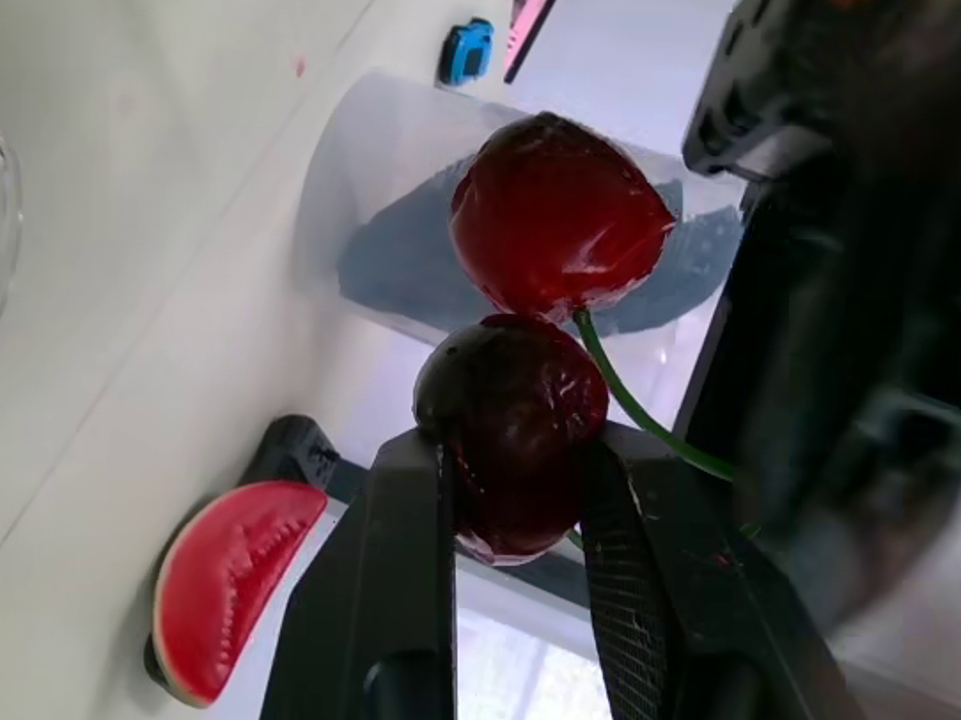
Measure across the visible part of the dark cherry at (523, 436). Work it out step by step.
Real size: about 3.2 cm
Endpoints: (483, 320), (559, 539)
Apparent size = sqrt((559 - 483)^2 + (539 - 320)^2) = 232 px
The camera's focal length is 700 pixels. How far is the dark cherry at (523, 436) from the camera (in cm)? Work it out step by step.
Distance from the camera = focal length * real size / apparent size = 700 * 3.2 / 232 = 9.7 cm
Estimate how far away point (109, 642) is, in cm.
38.7
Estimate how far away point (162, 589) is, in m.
0.401
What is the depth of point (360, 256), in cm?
43.0
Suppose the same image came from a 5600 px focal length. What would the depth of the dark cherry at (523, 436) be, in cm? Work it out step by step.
Distance from the camera = focal length * real size / apparent size = 5600 * 3.2 / 232 = 77.2 cm
